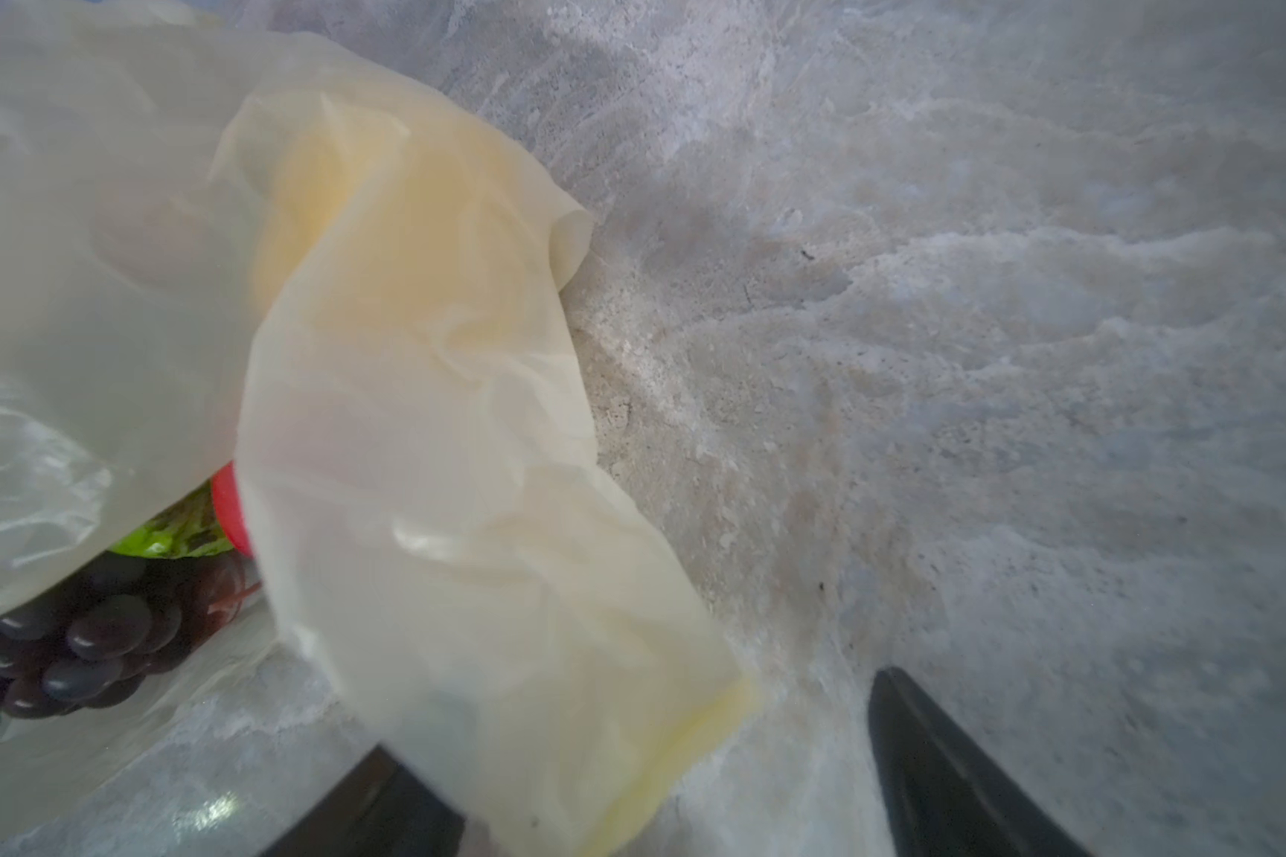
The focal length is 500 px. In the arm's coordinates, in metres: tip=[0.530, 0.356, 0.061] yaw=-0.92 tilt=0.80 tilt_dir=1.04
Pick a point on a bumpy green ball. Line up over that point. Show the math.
Bumpy green ball: at (170, 532)
Where the gripper would land: (741, 658)
Gap right in the image ≈ -0.190 m
Gap up in the image ≈ 0.030 m
Image right, in the arm's axes = (cos(yaw), sin(yaw)) = (cos(-0.92), sin(-0.92)) = (0.606, -0.796)
Image up, in the arm's axes = (-sin(yaw), cos(yaw)) = (0.796, 0.606)
Move = gap right · image right + gap up · image up = -0.190 · (0.606, -0.796) + 0.030 · (0.796, 0.606) = (-0.091, 0.169) m
Target = tip + move = (0.530, 0.356) + (-0.091, 0.169) = (0.439, 0.525) m
Distance to move = √((-0.091)² + 0.169²) = 0.192 m
Lined up already (within 0.02 m)? 0.192 ≥ 0.02, so no
